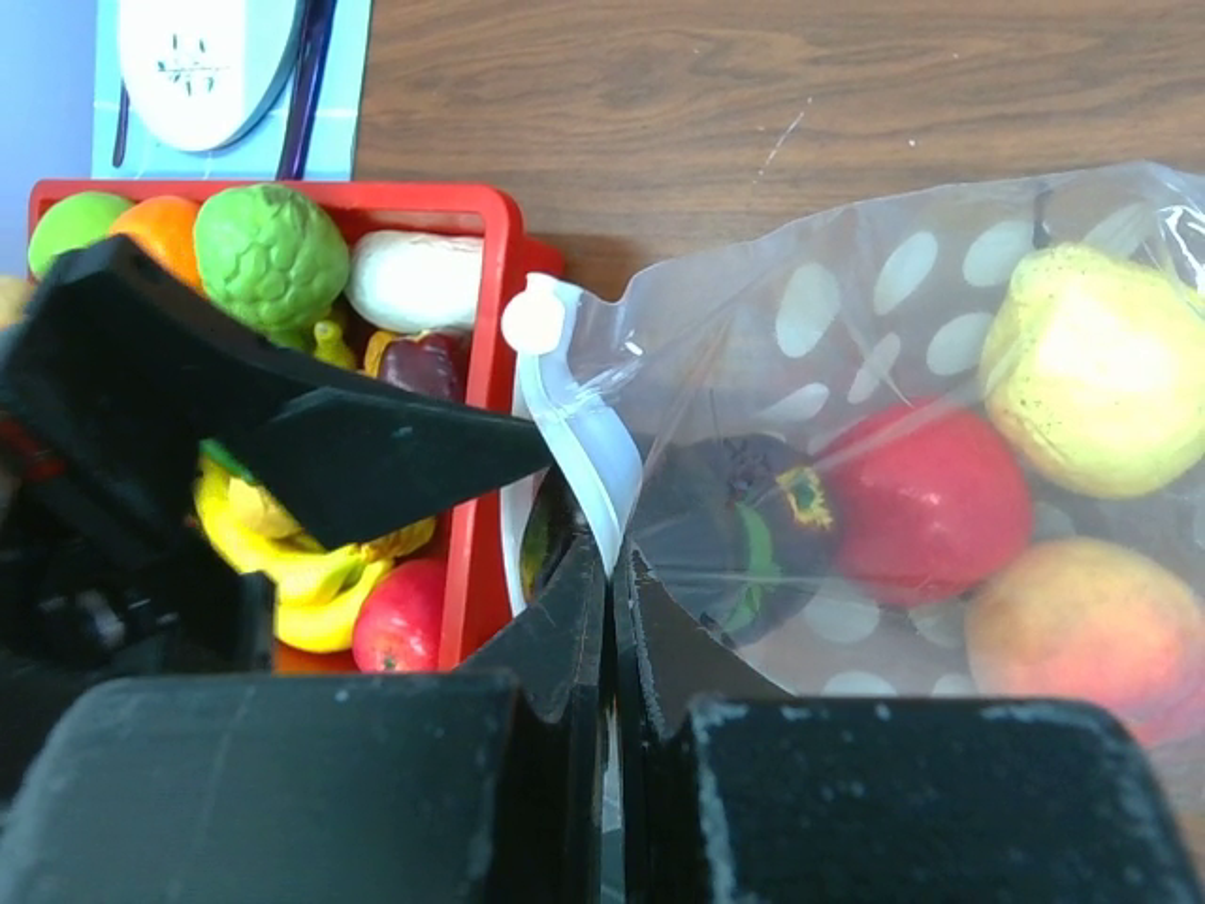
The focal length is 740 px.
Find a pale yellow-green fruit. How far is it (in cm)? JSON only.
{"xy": [1094, 349], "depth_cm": 22.7}
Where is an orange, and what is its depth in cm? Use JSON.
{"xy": [160, 221], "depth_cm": 41.0}
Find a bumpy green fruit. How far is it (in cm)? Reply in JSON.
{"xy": [273, 258], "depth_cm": 35.3}
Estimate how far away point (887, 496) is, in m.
0.258
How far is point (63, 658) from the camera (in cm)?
14.4
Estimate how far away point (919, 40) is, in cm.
31.6
